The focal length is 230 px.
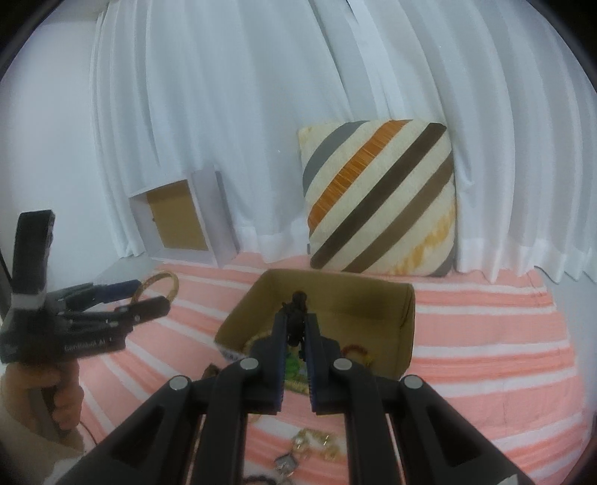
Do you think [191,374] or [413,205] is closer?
[191,374]

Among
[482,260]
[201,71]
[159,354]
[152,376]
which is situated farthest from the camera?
[201,71]

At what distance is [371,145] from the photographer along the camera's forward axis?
0.453m

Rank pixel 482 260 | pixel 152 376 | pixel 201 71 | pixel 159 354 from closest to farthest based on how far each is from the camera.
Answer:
pixel 152 376
pixel 159 354
pixel 482 260
pixel 201 71

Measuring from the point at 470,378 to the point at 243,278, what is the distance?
0.592 metres

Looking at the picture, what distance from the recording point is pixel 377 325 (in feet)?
1.318

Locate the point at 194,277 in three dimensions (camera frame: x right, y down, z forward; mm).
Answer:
(-315, 64, 676)

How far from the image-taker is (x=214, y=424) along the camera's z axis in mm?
45

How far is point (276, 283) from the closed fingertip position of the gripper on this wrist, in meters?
0.348

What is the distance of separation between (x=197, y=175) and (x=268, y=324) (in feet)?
1.459

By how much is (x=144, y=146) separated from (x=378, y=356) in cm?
101.4

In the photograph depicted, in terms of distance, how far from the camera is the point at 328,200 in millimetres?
522

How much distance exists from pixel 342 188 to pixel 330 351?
0.466 m

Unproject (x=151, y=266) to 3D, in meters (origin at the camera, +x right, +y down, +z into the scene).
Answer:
(-0.595, 0.037, 0.821)

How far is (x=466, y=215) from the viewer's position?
0.422m

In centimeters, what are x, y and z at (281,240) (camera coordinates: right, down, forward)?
(-3.6, -4.8, 65.4)

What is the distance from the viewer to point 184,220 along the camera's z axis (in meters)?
0.794

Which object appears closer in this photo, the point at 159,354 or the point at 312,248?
the point at 159,354

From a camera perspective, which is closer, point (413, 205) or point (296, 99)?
point (413, 205)

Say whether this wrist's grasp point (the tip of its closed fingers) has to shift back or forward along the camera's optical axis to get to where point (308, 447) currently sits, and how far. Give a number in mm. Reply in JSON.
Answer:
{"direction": "forward", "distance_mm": 96}

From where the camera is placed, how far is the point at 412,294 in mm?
328

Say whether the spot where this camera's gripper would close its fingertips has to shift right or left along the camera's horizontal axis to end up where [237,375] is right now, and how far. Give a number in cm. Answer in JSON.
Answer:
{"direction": "left", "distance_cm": 2.0}

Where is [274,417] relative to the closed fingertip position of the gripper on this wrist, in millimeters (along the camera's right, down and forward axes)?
(-30, 198, 146)

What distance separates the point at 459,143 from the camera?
371 mm

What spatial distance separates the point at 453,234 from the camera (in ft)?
1.472

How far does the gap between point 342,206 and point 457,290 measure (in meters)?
0.340

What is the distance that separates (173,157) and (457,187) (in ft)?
2.875
